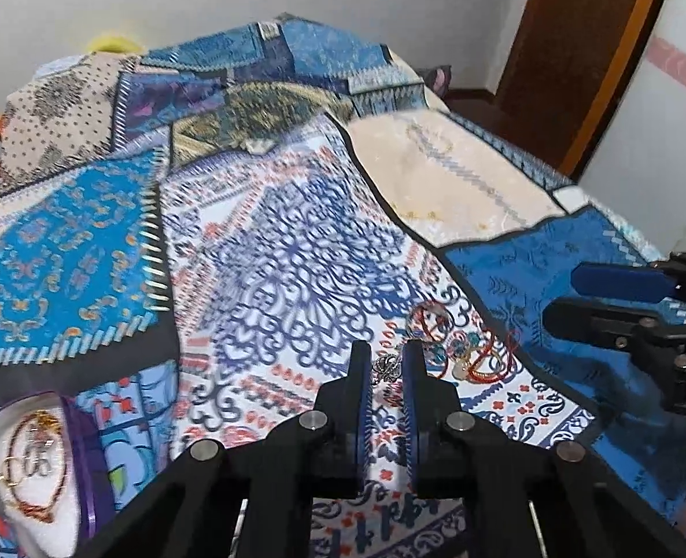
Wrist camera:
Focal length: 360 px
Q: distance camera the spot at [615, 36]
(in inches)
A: approx. 38.5 inches
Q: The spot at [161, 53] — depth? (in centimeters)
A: approx. 52.5 centimeters
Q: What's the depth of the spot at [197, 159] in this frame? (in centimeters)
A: approx. 29.2 centimeters
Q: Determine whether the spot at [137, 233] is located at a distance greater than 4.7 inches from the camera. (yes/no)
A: yes
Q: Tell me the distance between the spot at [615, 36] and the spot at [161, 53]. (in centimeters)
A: approx. 179.9 centimeters
